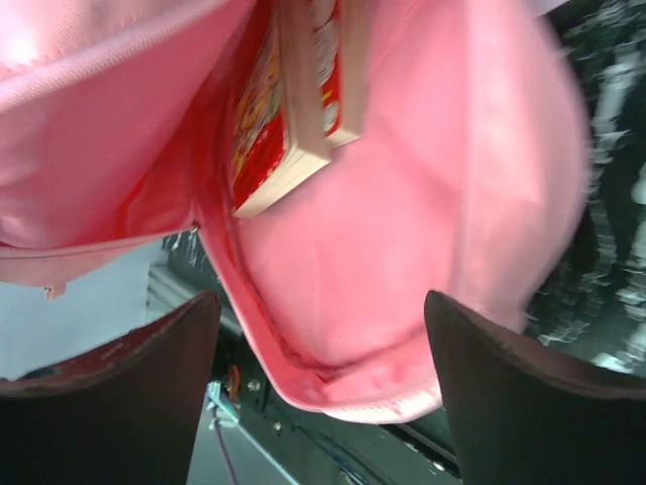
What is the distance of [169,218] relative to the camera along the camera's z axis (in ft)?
1.34

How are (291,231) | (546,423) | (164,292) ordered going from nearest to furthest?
(546,423) → (291,231) → (164,292)

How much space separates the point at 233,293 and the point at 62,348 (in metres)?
0.51

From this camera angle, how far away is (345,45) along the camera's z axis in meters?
0.28

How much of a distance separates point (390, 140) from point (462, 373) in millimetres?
194

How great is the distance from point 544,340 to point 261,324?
21.6 cm

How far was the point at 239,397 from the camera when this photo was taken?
50.2 cm

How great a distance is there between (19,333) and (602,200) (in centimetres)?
78.6

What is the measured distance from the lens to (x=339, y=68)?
279 mm

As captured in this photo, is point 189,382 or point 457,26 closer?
point 189,382

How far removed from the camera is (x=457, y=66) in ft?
0.78

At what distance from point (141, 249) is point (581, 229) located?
27.07 inches

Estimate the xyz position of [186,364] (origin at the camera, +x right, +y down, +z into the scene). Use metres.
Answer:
(-0.039, 0.033, 0.110)

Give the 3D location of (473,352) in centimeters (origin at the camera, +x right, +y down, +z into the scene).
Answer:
(3.9, 2.8, 10.5)

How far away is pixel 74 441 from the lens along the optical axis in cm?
6.6

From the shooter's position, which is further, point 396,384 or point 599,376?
point 396,384

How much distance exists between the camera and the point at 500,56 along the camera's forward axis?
7.40 inches

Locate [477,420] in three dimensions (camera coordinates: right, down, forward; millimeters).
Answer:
(40, 46, 104)

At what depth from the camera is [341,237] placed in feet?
0.99

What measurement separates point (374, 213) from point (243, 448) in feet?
1.25

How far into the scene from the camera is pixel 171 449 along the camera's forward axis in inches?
4.03

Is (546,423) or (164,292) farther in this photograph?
(164,292)

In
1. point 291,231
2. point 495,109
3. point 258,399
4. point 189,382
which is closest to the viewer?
point 189,382
